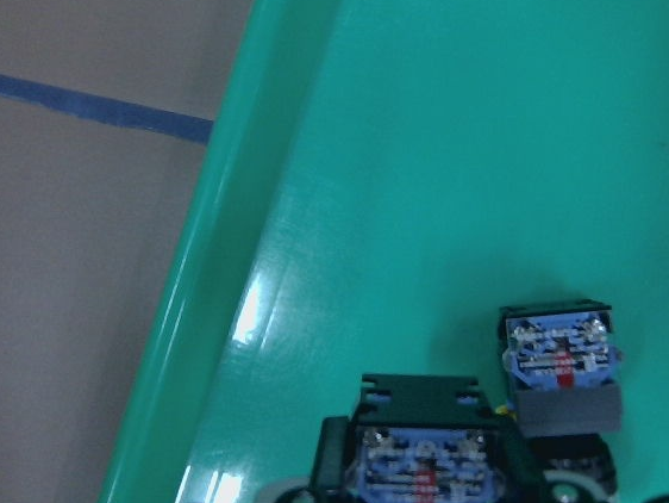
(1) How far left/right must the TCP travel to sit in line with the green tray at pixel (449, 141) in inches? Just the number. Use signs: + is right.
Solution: +0.6
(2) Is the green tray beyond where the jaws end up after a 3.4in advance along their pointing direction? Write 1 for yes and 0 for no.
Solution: 0
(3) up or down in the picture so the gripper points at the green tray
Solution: up
